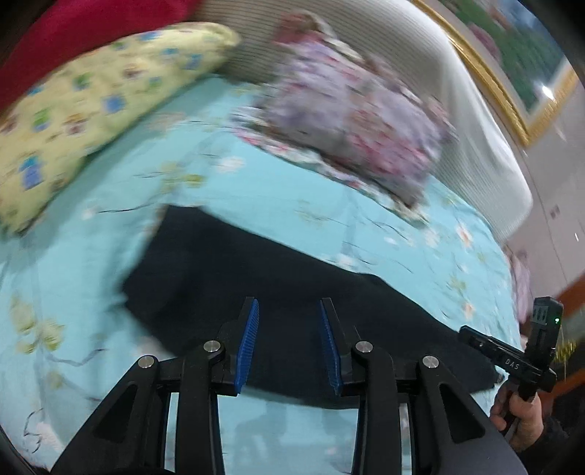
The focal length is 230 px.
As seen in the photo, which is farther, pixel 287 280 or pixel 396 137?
pixel 396 137

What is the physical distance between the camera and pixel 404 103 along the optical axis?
321mm

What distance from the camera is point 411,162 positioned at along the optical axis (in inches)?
14.86

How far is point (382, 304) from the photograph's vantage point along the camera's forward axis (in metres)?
0.251

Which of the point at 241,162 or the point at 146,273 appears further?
the point at 241,162

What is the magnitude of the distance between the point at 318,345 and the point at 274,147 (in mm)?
296

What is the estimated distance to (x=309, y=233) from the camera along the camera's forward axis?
0.294m

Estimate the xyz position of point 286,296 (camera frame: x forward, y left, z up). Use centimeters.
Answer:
(21.5, 0.1, -5.0)

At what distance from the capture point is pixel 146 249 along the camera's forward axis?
18.8 centimetres

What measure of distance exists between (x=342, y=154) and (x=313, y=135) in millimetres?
63

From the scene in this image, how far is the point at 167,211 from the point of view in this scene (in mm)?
214

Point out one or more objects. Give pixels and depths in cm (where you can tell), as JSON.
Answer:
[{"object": "deep red plush cushion", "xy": [73, 26]}, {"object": "gold-framed painting", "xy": [512, 54]}, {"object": "ribbed grey upholstered headboard", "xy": [456, 109], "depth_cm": 35.0}]

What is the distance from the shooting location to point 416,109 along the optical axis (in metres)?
0.331

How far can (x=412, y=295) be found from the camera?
13.04 inches

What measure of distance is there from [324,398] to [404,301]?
164mm

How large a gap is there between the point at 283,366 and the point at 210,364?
13.4 centimetres

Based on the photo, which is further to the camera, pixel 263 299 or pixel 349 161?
pixel 349 161

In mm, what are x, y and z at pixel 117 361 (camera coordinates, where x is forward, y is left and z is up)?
(131, 144, -99)
